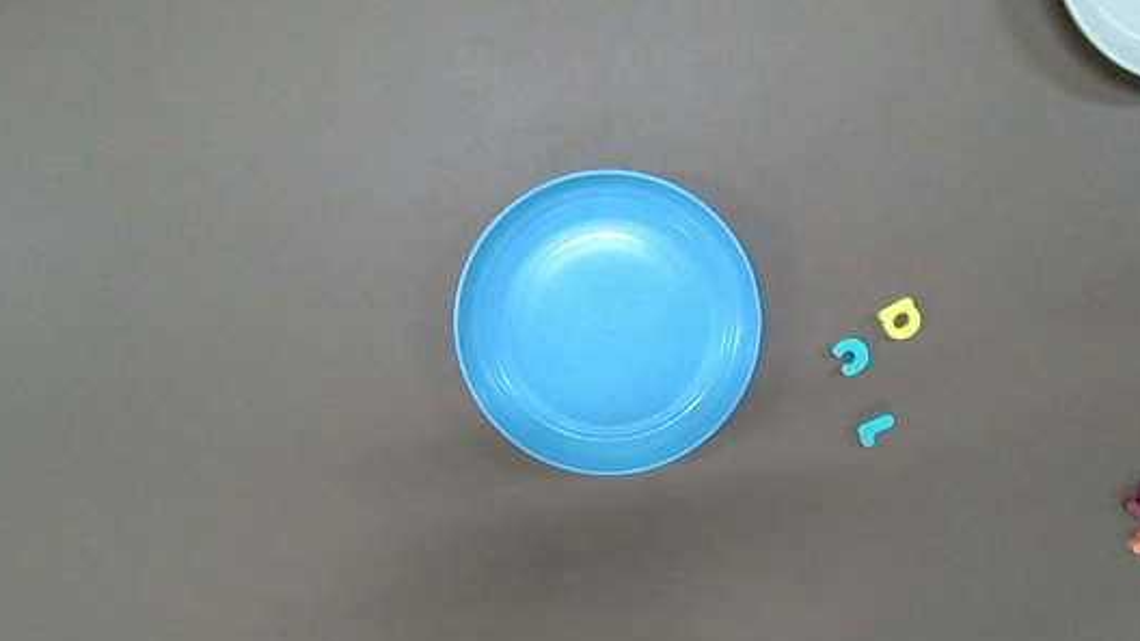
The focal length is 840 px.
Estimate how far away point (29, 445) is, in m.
0.577
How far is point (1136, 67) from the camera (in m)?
0.516
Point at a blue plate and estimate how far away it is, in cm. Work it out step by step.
Pixel: (609, 303)
Edge pixels: (456, 322), (761, 322)
Apparent size = 761 − 456 = 305 px
Physical size ≈ 19.7 cm
Depth = focal length × physical size / apparent size = 840 × 19.7 / 305 = 54.3 cm
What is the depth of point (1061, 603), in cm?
60.5
